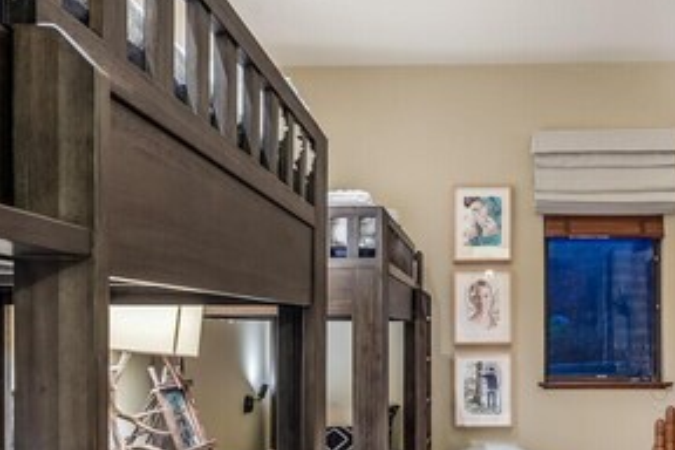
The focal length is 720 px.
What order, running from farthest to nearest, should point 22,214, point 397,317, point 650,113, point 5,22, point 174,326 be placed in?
point 650,113
point 397,317
point 174,326
point 5,22
point 22,214

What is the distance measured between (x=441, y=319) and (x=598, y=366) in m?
1.15

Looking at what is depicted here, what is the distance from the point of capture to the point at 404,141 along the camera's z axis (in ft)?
17.0

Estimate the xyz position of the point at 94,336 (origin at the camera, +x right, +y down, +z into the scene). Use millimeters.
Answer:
(-228, 112, 742)

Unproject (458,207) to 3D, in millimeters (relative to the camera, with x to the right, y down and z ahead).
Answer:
(850, -113, 5009)

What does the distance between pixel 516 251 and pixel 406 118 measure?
1205mm

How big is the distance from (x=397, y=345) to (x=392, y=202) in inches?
39.3

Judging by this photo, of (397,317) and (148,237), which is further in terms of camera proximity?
(397,317)

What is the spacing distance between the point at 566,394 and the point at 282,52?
299 cm

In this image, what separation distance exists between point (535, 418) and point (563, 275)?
1.02m

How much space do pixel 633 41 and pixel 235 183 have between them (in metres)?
4.02

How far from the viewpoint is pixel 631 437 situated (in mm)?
4532

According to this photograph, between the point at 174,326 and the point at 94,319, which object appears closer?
the point at 94,319

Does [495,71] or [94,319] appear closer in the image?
[94,319]

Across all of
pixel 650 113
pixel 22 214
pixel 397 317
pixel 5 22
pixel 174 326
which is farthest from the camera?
pixel 650 113

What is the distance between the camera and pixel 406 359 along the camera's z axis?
4.46 meters

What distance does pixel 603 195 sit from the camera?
4.71 m

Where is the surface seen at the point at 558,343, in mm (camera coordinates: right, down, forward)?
(1544, 818, 4806)

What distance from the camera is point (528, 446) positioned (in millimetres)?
4658

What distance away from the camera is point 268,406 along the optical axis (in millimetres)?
4877

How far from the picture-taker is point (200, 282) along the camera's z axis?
109cm

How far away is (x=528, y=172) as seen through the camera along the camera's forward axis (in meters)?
4.98

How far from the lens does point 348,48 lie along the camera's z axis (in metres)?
5.00
